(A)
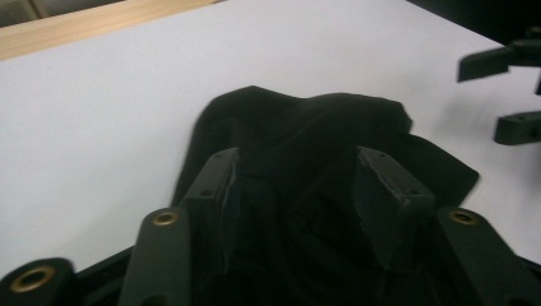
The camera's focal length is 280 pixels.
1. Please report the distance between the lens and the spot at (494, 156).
Around 0.264 m.
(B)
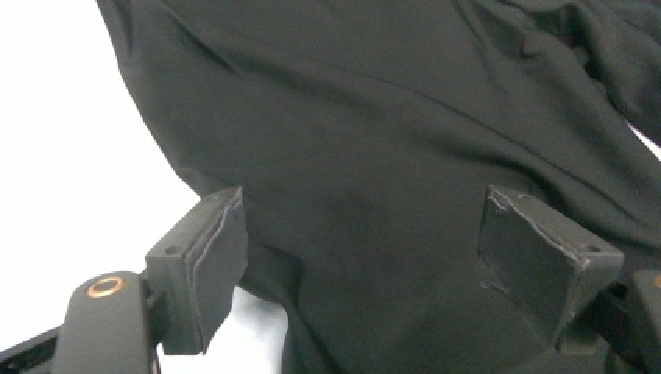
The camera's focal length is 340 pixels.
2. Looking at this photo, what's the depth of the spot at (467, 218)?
Around 0.194 m.
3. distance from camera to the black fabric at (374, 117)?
Around 0.202 m.
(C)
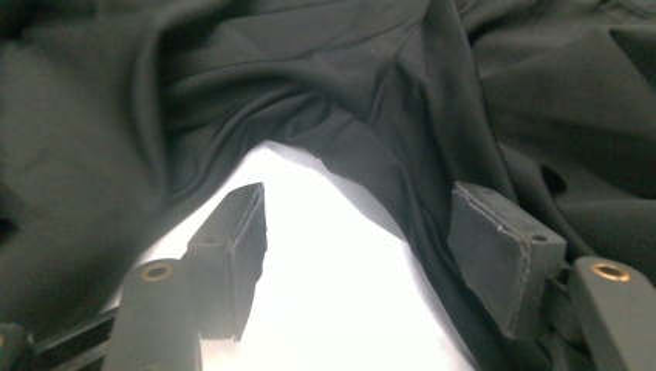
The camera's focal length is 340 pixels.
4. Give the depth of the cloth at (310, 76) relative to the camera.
Around 0.160 m.
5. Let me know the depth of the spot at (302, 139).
Around 0.148 m.
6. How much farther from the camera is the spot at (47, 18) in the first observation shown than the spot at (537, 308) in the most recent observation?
0.273 m.
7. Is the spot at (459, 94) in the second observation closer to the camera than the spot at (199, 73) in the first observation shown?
Yes.
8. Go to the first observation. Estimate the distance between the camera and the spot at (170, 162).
Around 0.213 m.
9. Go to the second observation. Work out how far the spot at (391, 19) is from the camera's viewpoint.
Around 0.223 m.
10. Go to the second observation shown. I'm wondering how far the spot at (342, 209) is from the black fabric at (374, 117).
Around 0.060 m.
